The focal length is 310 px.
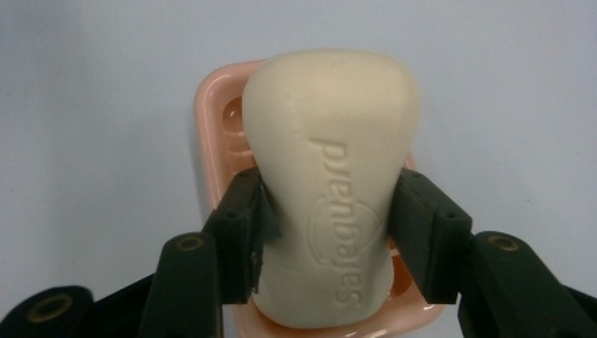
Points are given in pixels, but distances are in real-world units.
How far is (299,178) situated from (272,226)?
18 millimetres

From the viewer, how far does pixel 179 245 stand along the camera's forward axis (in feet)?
0.219

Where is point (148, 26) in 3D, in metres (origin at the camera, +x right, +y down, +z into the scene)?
(-0.081, -0.078, 0.165)

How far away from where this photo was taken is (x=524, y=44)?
0.188 m

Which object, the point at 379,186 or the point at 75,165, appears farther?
the point at 75,165

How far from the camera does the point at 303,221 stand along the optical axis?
86 millimetres

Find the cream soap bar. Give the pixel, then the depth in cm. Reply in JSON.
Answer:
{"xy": [331, 175], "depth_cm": 8.2}

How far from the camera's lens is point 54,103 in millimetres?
150

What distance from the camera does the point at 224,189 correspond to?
0.115 m

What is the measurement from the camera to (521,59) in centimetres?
18.5

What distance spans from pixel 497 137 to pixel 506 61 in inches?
2.03

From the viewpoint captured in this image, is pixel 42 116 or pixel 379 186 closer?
pixel 379 186

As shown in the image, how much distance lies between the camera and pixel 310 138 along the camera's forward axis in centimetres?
8.0

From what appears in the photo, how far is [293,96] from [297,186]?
2.4 centimetres

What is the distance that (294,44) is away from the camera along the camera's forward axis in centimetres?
17.1

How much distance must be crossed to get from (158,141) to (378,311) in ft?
0.404

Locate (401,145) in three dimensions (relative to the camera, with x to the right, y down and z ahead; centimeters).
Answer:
(2.9, -0.7, 8.5)

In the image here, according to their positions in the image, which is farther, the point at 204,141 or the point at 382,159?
the point at 204,141
